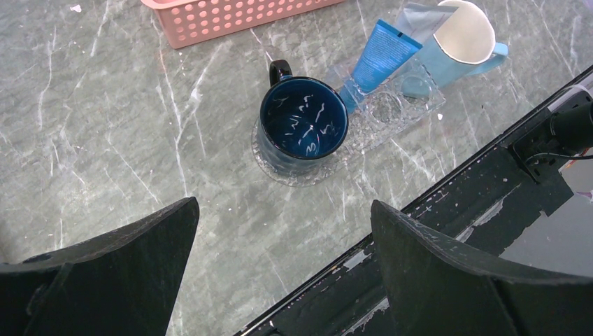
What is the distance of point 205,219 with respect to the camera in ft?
1.12

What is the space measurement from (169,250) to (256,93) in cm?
30.4

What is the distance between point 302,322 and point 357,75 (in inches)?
10.85

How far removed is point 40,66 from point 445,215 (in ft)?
1.74

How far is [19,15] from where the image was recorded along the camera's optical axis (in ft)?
1.17

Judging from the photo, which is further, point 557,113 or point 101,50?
point 557,113

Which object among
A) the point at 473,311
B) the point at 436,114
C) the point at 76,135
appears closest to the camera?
the point at 473,311

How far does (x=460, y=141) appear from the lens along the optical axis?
0.43m

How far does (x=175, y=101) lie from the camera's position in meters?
0.37

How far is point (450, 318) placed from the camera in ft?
0.24

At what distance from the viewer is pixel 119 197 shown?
1.085 ft

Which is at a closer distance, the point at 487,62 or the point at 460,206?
the point at 487,62

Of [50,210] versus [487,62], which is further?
[487,62]

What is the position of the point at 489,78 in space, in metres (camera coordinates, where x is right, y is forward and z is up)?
(0.307, 0.475, 0.146)

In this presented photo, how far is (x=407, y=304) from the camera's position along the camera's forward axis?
3.98 inches

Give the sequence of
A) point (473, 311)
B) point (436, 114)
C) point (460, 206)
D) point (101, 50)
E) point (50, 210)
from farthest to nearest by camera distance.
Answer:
point (436, 114) → point (460, 206) → point (101, 50) → point (50, 210) → point (473, 311)

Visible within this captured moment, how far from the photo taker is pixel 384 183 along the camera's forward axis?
396 millimetres

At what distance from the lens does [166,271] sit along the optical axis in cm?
11.5

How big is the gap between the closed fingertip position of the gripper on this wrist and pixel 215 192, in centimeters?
22.1

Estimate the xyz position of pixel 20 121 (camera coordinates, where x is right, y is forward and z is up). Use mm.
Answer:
(-304, 330, 53)

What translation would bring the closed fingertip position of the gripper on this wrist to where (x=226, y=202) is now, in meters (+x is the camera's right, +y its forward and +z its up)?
(-0.074, 0.202, -0.021)

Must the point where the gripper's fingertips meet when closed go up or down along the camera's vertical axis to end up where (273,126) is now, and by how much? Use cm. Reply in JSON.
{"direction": "up", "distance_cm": 6.9}

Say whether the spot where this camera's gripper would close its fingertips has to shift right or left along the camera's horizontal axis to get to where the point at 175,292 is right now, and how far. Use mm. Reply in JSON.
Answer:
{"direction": "left", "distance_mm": 44}

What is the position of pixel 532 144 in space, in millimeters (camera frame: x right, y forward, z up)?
(353, 445, 38)

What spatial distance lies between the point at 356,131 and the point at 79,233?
1.123ft

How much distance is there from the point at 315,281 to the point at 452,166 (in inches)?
9.85

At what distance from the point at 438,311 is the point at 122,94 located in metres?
0.39
